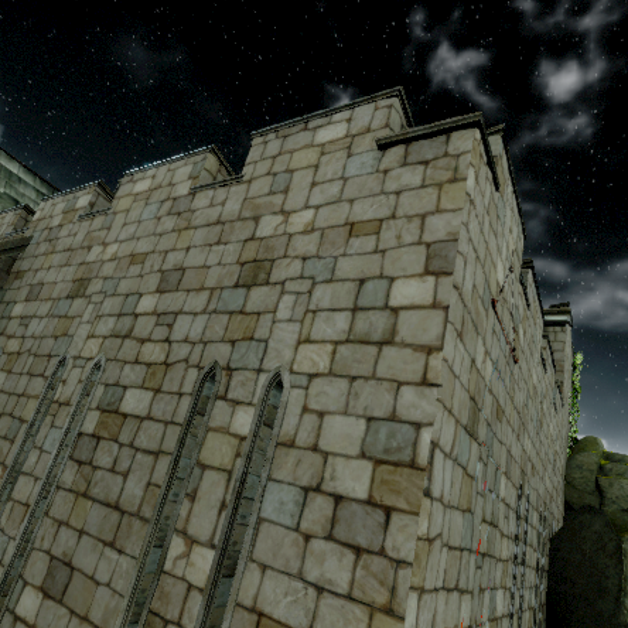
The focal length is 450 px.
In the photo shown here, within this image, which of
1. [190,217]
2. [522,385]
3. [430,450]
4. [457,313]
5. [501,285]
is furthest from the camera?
[522,385]

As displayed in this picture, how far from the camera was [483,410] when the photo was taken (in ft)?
17.0

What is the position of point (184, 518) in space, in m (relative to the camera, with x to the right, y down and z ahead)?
(-1.31, 2.07, 4.42)

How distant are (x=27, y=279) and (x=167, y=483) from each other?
643 centimetres

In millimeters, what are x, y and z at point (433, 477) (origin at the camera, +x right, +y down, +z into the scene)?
(945, 1304, 3627)

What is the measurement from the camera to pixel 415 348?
410cm

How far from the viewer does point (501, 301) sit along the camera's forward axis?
241 inches

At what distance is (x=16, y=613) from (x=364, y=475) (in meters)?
4.57

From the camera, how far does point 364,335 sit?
441 cm

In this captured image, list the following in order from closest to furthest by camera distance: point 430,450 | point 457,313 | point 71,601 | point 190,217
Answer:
point 430,450
point 457,313
point 71,601
point 190,217

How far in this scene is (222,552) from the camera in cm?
406

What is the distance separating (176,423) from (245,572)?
1852 millimetres

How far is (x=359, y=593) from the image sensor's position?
11.1 feet

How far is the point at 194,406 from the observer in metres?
5.06

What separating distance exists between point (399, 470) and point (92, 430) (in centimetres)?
417

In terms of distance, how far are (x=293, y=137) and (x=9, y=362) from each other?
6225 mm

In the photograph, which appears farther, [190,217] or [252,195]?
[190,217]

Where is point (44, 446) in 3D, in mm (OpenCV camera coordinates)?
(-3802, 1869, 6088)

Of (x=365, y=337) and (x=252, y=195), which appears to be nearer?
(x=365, y=337)

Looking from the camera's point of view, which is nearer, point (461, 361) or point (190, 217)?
point (461, 361)

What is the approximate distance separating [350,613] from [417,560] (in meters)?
0.65

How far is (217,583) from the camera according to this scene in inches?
157

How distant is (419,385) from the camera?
393 cm
